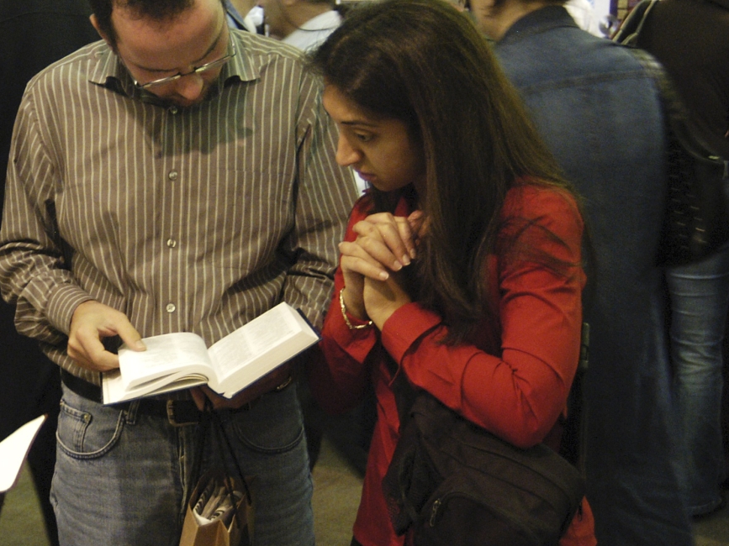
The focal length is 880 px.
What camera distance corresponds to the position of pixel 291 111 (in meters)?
1.60

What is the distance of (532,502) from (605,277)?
70 centimetres

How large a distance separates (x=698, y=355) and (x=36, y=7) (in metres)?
2.31

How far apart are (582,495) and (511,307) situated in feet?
0.95

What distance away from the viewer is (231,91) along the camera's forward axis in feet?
5.20

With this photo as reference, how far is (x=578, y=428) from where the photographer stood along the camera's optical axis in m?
1.46

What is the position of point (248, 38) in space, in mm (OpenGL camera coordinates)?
(-220, 445, -1657)

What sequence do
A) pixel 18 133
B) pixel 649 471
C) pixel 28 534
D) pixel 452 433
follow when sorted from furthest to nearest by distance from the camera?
pixel 28 534 > pixel 649 471 > pixel 18 133 > pixel 452 433

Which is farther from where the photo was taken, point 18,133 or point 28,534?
point 28,534

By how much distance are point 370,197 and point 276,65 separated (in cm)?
31

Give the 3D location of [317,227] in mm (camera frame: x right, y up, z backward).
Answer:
(-88, 85, -1630)

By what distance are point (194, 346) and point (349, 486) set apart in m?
2.24

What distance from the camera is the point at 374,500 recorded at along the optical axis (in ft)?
5.07

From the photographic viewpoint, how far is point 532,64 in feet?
5.77

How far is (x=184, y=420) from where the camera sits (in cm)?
154

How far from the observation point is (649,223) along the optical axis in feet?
5.94

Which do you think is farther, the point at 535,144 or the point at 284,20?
the point at 284,20

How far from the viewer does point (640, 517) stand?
1862mm

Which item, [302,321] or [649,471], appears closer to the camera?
[302,321]

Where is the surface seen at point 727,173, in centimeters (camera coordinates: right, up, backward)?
(72, 20, -181)

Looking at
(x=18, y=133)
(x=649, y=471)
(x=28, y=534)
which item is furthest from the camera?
(x=28, y=534)

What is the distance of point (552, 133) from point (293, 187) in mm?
527

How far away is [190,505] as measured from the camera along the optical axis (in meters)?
1.42
